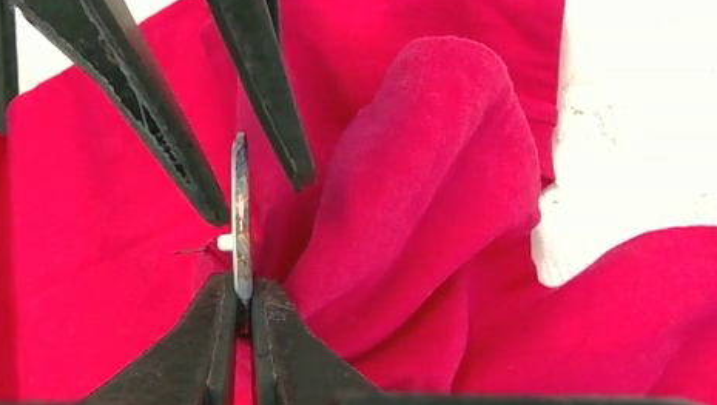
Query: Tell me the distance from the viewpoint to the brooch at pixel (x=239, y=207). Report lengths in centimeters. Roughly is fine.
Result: I'd say 13 centimeters.
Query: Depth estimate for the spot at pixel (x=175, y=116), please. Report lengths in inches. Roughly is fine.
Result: It's 5 inches away.
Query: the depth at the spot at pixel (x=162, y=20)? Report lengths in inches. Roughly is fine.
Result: 14 inches, roughly.
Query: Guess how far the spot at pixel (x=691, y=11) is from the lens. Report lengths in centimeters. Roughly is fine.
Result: It's roughly 28 centimeters from the lens.
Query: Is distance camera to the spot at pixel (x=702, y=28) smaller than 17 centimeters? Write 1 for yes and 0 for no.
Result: 0
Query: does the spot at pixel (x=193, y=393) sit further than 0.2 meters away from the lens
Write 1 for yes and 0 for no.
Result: 0
